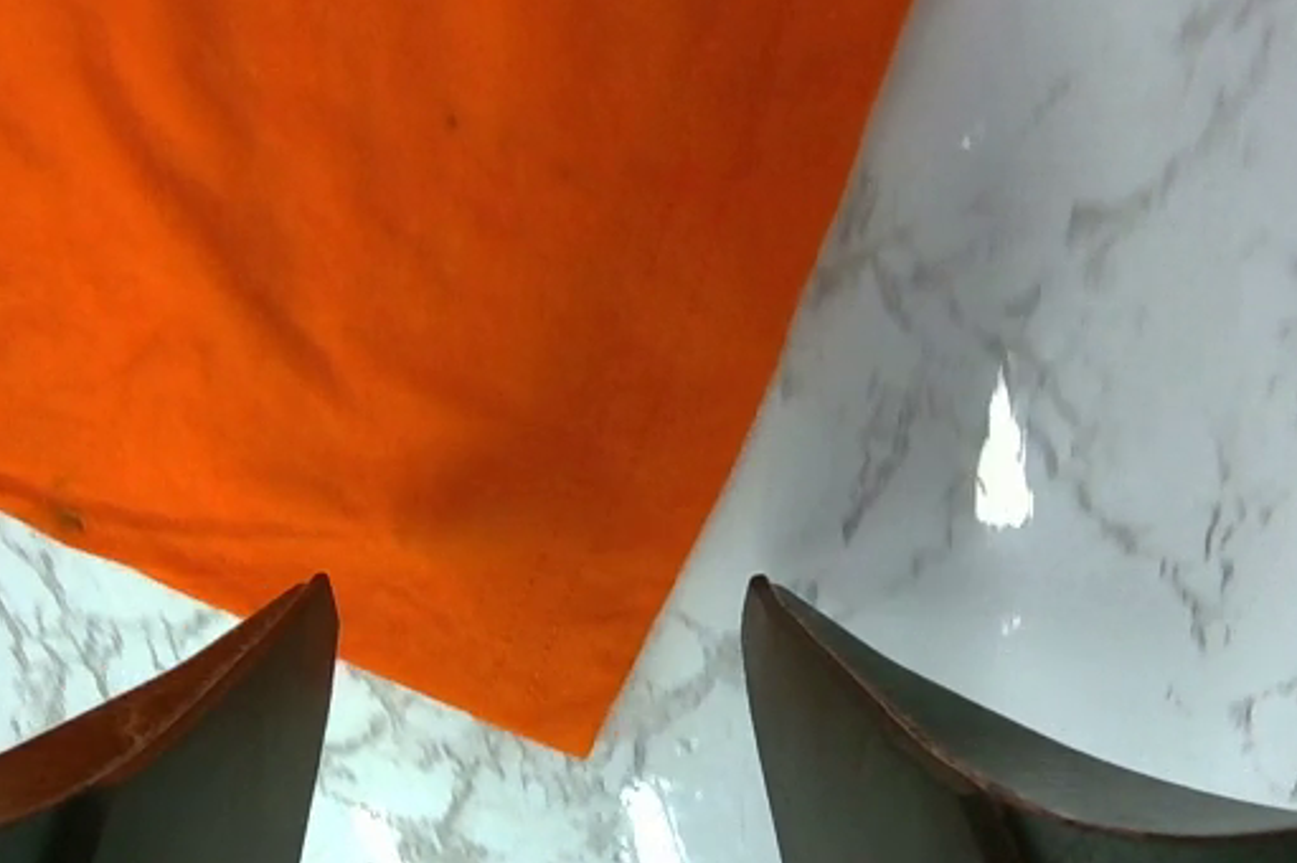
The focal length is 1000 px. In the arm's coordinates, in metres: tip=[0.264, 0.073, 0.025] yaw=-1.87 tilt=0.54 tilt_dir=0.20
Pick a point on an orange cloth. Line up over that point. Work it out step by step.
Orange cloth: pixel (267, 224)
Going straight down, the gripper lands at: (562, 560)
Error right in the image ≈ -0.047 m
Error up in the image ≈ 0.053 m
Image right, in the arm's axes = (cos(yaw), sin(yaw)) = (cos(-1.87), sin(-1.87)) = (-0.295, -0.956)
Image up, in the arm's axes = (-sin(yaw), cos(yaw)) = (0.956, -0.295)
Move = error right × image right + error up × image up = -0.047 × (-0.295, -0.956) + 0.053 × (0.956, -0.295) = (0.065, 0.029) m
Goal = tip + move = (0.264, 0.073) + (0.065, 0.029) = (0.329, 0.102) m
Distance to move = √(0.065² + 0.029²) = 0.071 m
Lined up to begin with (within 0.02 m)? 0.071 ≥ 0.02, so no
